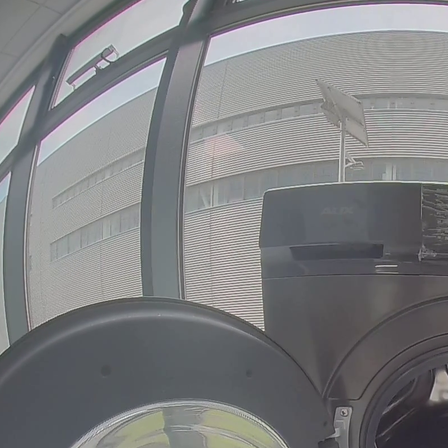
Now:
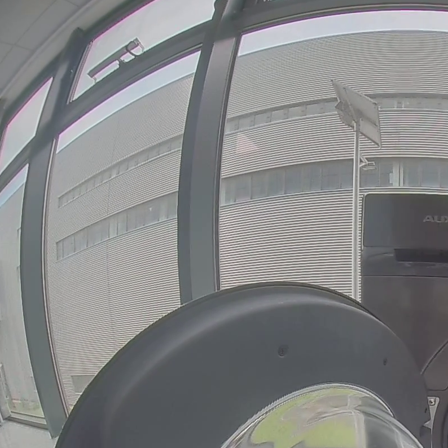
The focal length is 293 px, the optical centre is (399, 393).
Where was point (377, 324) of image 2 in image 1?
[236, 334]
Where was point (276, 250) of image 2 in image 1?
[236, 253]
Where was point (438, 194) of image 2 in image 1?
[341, 184]
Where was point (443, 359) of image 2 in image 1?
[353, 366]
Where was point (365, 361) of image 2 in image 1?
[220, 374]
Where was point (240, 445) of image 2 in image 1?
out of view
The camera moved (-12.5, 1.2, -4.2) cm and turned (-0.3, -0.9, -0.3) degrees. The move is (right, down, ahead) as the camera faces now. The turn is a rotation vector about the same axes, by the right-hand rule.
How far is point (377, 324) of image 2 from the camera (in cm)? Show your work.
Match in image 1: (236, 334)
Lens distortion: too large to triangulate
Depth ≈ 28.9 cm
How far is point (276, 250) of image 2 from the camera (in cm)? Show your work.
Match in image 1: (236, 253)
Lens distortion: too large to triangulate
Depth ≈ 99.5 cm
